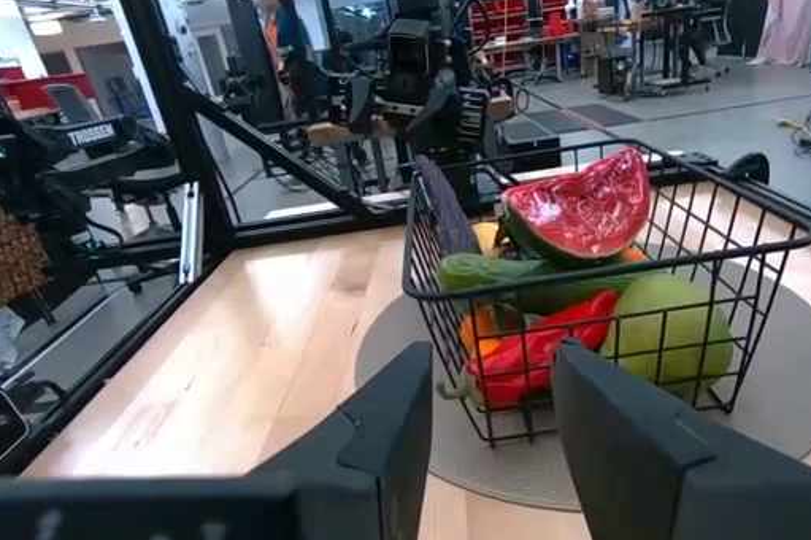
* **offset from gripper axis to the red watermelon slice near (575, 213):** 77 millimetres right and 30 millimetres down
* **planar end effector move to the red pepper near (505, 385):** 21 millimetres right and 115 millimetres down
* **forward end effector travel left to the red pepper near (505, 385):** 177 millimetres
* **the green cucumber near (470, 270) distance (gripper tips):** 275 millimetres
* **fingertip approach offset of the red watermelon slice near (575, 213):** 266 millimetres
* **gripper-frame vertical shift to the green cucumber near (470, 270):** 73 millimetres down
